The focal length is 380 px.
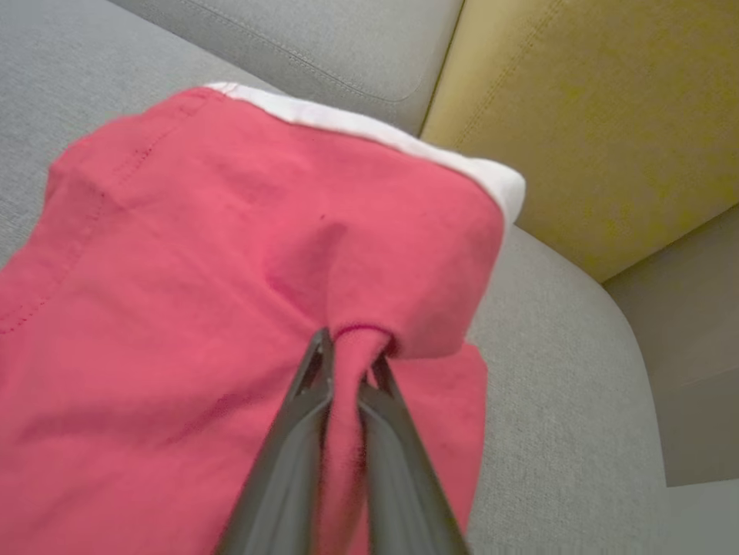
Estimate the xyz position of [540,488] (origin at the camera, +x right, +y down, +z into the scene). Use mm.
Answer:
(103, 127, 226)

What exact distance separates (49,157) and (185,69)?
0.13m

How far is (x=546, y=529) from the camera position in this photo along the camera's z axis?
21.7 centimetres

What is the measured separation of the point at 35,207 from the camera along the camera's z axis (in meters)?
0.17

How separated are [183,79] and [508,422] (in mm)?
318

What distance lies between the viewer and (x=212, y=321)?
0.14 metres

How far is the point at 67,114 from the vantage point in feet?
0.67

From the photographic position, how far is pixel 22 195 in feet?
0.55

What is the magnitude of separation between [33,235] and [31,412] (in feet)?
0.27

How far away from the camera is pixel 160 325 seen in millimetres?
139

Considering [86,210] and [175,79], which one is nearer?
[86,210]

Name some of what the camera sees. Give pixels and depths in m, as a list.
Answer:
- garment [192, 309]: 0.143 m

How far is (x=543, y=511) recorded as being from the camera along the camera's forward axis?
0.22m

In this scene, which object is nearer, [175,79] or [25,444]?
[25,444]

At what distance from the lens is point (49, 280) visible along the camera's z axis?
0.484 ft

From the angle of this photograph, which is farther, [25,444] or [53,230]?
[53,230]

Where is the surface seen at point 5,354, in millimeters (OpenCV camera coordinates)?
(-139, 29, 130)

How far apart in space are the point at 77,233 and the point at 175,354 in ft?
0.26
